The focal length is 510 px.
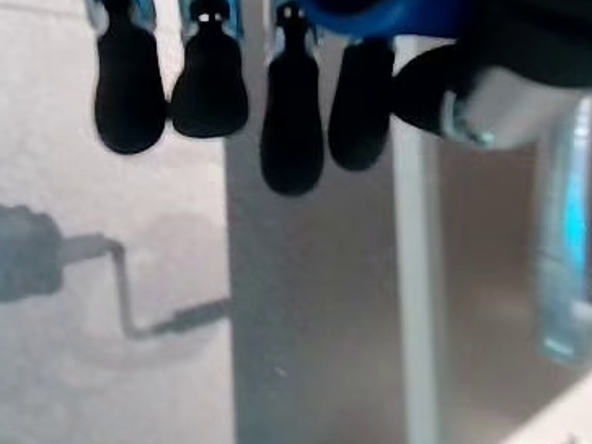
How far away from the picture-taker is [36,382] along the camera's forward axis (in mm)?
439

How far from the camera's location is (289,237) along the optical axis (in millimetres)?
602

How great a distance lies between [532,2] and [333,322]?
0.60 metres

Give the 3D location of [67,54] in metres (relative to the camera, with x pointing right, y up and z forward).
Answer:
(-0.209, 0.154, 0.450)

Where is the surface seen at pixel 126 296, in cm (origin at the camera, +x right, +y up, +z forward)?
(-16.3, -6.9, 48.6)

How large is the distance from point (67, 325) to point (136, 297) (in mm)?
66

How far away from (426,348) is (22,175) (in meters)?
0.39

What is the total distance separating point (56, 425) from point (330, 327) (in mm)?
323

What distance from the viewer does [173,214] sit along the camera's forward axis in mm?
516

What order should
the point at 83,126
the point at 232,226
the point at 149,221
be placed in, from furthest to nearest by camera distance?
the point at 232,226 → the point at 149,221 → the point at 83,126

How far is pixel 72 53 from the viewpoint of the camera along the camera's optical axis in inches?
17.81

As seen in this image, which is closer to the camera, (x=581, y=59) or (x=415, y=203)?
(x=581, y=59)

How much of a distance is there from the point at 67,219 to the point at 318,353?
33.8 cm

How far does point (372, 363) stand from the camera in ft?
2.28

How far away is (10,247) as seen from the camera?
422 millimetres

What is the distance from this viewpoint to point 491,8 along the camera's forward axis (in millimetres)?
74

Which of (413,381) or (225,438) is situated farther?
(225,438)

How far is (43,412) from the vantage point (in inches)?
17.44

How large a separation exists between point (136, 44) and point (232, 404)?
512mm

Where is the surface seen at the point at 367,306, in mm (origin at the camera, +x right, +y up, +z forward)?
(94, -108, 689)

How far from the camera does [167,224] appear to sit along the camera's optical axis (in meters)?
0.51

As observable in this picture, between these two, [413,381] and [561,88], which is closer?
[561,88]

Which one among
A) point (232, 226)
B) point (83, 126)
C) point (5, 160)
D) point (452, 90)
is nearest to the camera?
point (452, 90)
